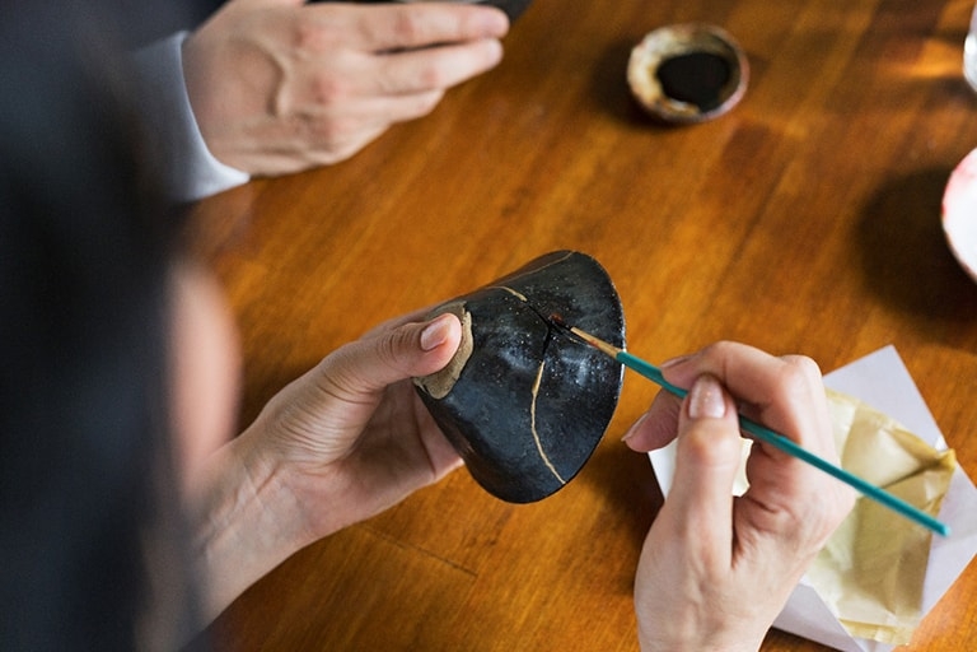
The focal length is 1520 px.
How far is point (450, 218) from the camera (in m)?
0.808
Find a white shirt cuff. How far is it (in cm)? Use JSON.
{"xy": [177, 127], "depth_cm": 78.3}
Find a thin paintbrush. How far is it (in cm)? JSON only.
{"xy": [770, 434], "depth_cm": 59.2}
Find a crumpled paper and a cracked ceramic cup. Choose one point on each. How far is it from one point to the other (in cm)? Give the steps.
Crumpled paper: at (879, 532), depth: about 69.0 cm
Cracked ceramic cup: at (529, 376), depth: about 65.0 cm
Difference in the image plane: about 17.6 cm
Depth difference = 69.0 - 65.0 = 4.0 cm
Total distance = sqrt(difference in the image plane^2 + depth difference^2) = sqrt(17.6^2 + 4.0^2) = 18.0 cm
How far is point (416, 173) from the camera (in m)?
0.829
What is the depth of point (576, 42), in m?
0.861
